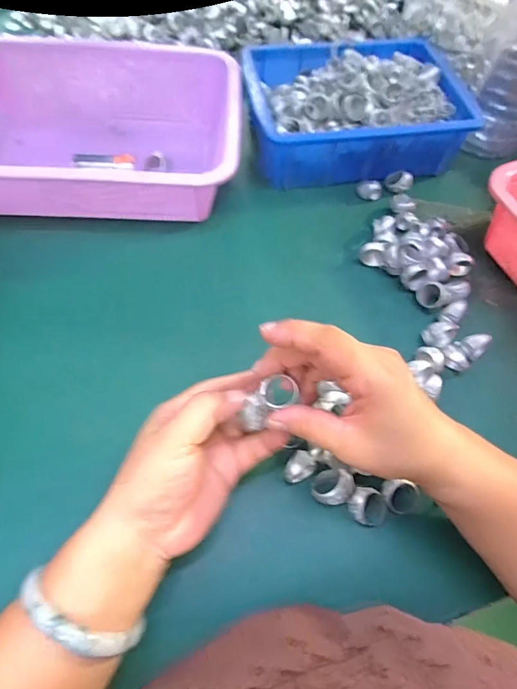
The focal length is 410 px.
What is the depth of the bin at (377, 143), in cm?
48.5
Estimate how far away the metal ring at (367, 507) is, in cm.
30.1
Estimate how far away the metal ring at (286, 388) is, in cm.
25.6
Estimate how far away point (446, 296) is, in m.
0.387
